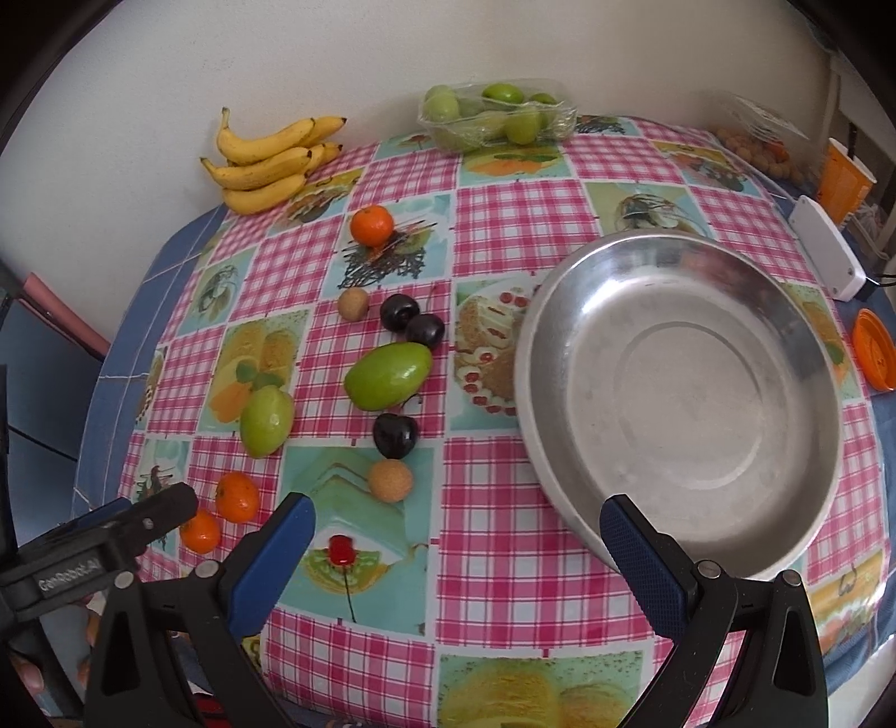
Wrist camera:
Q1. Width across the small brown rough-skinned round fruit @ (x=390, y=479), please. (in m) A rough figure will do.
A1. about 0.03m

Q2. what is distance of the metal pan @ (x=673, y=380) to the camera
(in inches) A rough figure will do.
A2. about 7in

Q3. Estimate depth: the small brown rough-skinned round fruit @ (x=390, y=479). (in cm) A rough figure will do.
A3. about 18cm

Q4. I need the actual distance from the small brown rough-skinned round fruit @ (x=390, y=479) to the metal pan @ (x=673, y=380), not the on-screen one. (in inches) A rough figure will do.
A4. about 7in

